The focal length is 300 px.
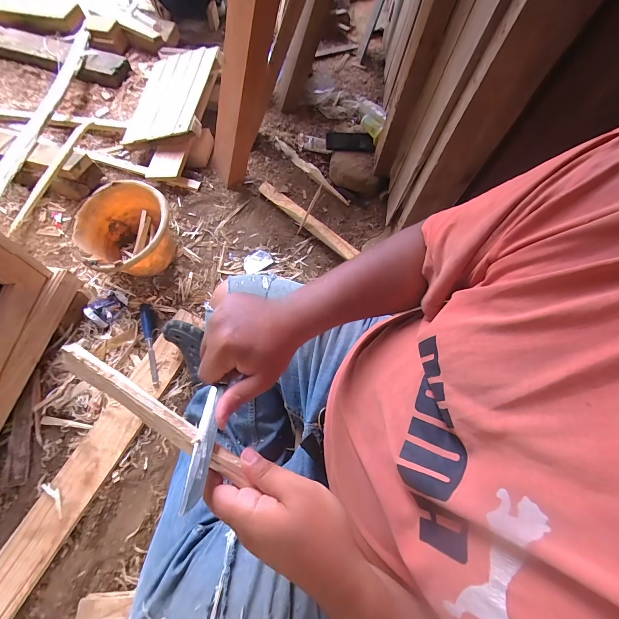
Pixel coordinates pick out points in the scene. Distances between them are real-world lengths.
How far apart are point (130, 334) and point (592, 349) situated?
2.942ft

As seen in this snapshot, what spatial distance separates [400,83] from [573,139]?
43.9 centimetres

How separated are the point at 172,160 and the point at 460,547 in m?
1.099

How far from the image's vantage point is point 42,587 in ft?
1.912

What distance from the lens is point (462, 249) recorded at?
31.6 centimetres

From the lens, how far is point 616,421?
0.172 meters

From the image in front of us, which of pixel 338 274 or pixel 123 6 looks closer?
pixel 338 274

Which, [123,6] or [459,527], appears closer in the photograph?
[459,527]

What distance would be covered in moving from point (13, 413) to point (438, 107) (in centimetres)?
116.4

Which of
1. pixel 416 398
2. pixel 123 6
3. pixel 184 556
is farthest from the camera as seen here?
pixel 123 6

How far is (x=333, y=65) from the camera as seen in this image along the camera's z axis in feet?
4.495

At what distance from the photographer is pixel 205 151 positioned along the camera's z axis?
1.025m

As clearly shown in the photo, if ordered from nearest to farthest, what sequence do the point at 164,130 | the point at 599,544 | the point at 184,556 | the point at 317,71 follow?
1. the point at 599,544
2. the point at 184,556
3. the point at 164,130
4. the point at 317,71

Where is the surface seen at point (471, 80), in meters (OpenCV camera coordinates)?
(0.263, -0.372, 0.491)

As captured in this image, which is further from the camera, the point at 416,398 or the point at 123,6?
the point at 123,6

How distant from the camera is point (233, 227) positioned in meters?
0.960

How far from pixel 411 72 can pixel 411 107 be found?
3.00 inches

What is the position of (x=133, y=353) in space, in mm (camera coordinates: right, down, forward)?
(-459, 116, 790)

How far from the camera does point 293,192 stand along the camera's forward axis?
100.7 centimetres

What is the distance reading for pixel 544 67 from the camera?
0.462 meters

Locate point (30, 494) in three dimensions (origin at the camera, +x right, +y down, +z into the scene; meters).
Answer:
(-0.590, 0.391, 0.640)

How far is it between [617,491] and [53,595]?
895 mm

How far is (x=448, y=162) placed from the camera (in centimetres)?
59.2
